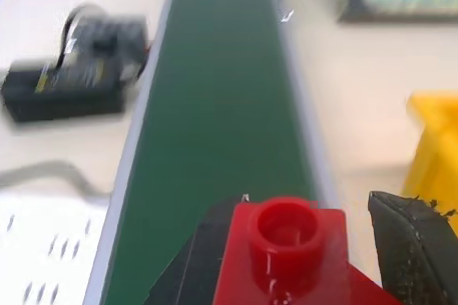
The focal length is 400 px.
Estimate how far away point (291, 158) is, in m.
0.189
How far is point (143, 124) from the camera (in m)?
0.205
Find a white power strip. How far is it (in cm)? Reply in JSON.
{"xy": [27, 251], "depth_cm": 20.0}
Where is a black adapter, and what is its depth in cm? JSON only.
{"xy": [87, 87], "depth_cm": 31.2}
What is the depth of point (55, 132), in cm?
31.5
